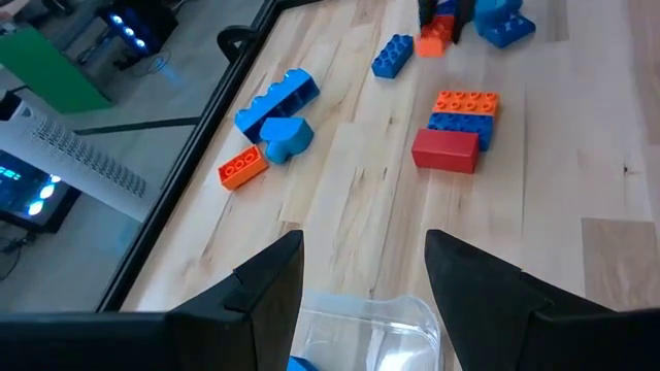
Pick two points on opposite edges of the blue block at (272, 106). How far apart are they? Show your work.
Actual span: about 12.5 cm
Opposite edges: (242, 131), (310, 77)
Apparent span = sqrt((310 - 242)^2 + (131 - 77)^2) = 87 px
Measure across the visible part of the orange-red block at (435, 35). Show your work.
Actual span: about 3.4 cm
Opposite edges: (420, 33), (449, 38)
Apparent span = sqrt((449 - 420)^2 + (38 - 33)^2) = 29 px
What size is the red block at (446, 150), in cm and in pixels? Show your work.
Actual span: about 6.2 cm
Opposite edges: (413, 148), (477, 153)
Apparent span = sqrt((477 - 413)^2 + (153 - 148)^2) = 64 px
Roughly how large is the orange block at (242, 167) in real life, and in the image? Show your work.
Actual span: about 6.4 cm
Opposite edges: (221, 182), (261, 155)
Apparent span = sqrt((261 - 221)^2 + (182 - 155)^2) = 48 px
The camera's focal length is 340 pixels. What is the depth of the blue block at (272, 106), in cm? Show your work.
Depth = focal length * actual span / apparent span = 340 * 12.5 / 87 = 48.9 cm
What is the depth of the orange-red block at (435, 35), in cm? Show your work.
Depth = focal length * actual span / apparent span = 340 * 3.4 / 29 = 39.9 cm
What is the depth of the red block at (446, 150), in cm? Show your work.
Depth = focal length * actual span / apparent span = 340 * 6.2 / 64 = 32.9 cm
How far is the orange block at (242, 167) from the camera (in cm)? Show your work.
Depth = focal length * actual span / apparent span = 340 * 6.4 / 48 = 45.3 cm
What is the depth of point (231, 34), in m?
0.643
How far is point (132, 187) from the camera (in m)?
1.388
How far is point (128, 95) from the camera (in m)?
2.890
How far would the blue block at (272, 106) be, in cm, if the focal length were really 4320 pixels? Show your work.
Depth = focal length * actual span / apparent span = 4320 * 12.5 / 87 = 620.7 cm
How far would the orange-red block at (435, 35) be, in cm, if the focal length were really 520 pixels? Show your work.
Depth = focal length * actual span / apparent span = 520 * 3.4 / 29 = 61.0 cm
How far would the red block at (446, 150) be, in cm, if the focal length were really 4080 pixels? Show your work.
Depth = focal length * actual span / apparent span = 4080 * 6.2 / 64 = 395.2 cm
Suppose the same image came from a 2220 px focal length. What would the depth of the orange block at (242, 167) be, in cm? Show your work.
Depth = focal length * actual span / apparent span = 2220 * 6.4 / 48 = 296.0 cm
